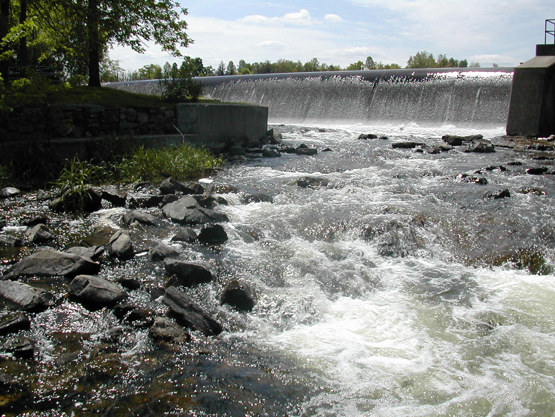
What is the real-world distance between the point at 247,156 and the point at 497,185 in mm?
6733

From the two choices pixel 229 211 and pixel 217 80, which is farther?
pixel 217 80

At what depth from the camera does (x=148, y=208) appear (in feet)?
25.2

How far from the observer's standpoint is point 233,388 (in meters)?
3.26

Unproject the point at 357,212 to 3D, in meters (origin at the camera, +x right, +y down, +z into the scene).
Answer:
(1.34, 0.06, 7.61)

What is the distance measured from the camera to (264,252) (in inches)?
234

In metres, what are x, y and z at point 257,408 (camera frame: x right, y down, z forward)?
(-0.13, 1.35, 3.07)

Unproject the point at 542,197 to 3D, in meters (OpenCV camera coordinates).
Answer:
(4.92, -0.20, 8.41)

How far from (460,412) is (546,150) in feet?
43.7

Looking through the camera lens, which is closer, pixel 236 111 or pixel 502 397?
pixel 502 397

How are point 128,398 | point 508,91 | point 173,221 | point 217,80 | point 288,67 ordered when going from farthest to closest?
point 288,67 > point 217,80 > point 508,91 > point 173,221 > point 128,398

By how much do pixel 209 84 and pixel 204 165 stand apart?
16.0 meters

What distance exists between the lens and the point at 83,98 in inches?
367

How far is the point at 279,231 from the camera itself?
265 inches

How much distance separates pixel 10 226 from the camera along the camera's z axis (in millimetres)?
6512

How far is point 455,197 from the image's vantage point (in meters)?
8.55

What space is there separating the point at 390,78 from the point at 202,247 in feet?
58.4

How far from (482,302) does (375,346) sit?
1.54 meters

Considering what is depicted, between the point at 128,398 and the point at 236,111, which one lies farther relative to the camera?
the point at 236,111

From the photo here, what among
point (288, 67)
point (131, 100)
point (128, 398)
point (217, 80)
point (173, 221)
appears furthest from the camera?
point (288, 67)

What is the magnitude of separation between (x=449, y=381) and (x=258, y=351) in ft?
4.95

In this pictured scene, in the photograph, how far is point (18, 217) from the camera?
6895mm

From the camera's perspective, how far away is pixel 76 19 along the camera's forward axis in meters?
13.1
